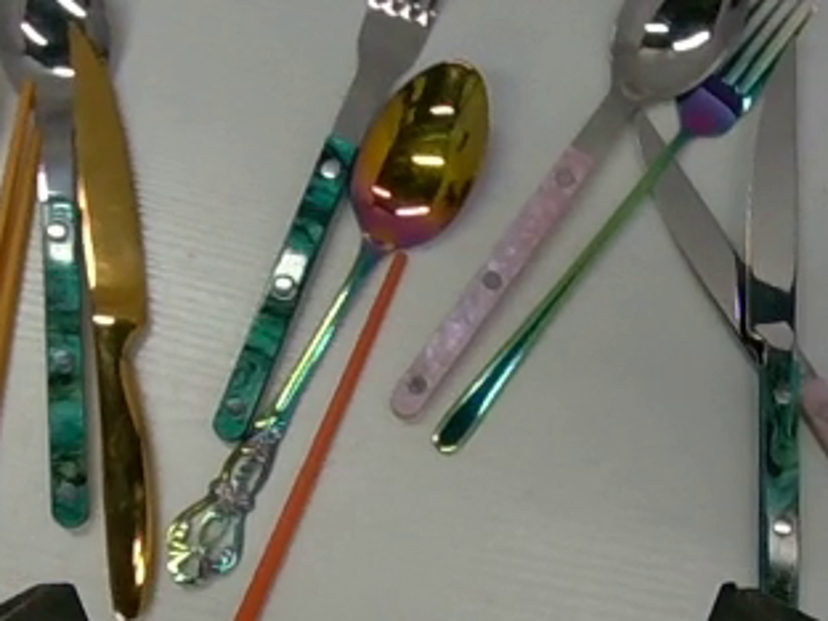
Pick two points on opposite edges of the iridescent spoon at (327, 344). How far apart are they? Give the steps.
Actual size ≈ 19.5 cm
Opposite edges: (210, 580), (466, 67)
Apparent size = √((466 - 210)² + (580 - 67)²) = 573 px
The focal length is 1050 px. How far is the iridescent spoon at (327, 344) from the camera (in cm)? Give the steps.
Depth = focal length · actual size / apparent size = 1050 · 19.5 / 573 = 35.7 cm
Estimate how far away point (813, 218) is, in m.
0.382
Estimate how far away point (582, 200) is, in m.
0.381
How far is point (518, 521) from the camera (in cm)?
36.6
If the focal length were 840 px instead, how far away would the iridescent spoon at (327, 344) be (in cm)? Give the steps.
Depth = focal length · actual size / apparent size = 840 · 19.5 / 573 = 28.6 cm
